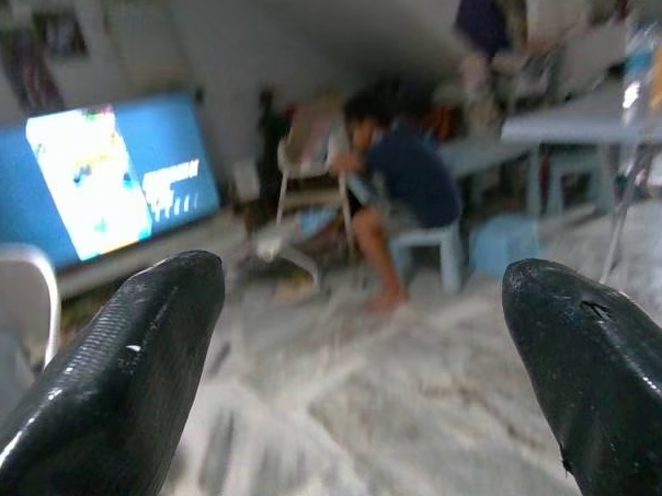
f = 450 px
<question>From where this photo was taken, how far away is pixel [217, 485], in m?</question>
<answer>1.196 meters.</answer>
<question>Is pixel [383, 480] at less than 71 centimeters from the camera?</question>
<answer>Nope.</answer>
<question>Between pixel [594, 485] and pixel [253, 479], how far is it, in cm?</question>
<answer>129.1 centimeters.</answer>
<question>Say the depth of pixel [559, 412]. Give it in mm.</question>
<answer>78 millimeters.</answer>
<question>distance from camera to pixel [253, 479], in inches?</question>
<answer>47.0 inches.</answer>
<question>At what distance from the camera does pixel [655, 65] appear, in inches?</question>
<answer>46.7 inches.</answer>
